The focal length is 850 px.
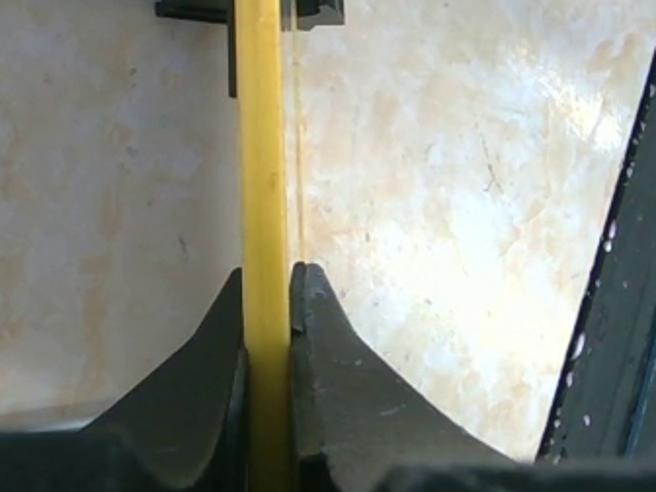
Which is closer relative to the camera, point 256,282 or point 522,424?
point 256,282

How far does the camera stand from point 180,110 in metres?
0.31

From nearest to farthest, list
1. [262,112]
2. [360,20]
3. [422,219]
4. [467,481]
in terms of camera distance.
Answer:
[467,481], [262,112], [360,20], [422,219]

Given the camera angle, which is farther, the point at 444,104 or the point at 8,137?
the point at 444,104

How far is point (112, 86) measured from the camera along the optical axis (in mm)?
290

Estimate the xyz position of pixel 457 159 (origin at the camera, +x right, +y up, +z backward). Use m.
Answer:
(0.060, 0.042, -0.400)

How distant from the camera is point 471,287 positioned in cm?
40.7

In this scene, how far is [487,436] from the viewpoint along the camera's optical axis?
1.368ft

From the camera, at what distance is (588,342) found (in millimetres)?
463

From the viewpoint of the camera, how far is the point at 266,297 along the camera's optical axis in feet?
0.34

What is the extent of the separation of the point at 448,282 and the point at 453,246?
0.02 m

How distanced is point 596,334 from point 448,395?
4.49 inches

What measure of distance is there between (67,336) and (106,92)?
0.09 m

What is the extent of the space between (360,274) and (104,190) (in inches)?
4.79

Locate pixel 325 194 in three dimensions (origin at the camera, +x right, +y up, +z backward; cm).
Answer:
(-0.2, 2.2, -35.1)

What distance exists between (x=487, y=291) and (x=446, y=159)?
68 millimetres

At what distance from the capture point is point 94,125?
287mm

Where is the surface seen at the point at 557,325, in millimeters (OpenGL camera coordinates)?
(117, -40, -449)

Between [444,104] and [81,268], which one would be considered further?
[444,104]

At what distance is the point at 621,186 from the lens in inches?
18.97

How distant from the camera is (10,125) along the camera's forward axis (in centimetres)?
26.9

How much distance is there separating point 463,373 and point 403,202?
0.292ft

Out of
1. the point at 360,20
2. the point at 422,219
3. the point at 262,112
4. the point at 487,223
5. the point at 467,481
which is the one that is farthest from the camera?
the point at 487,223
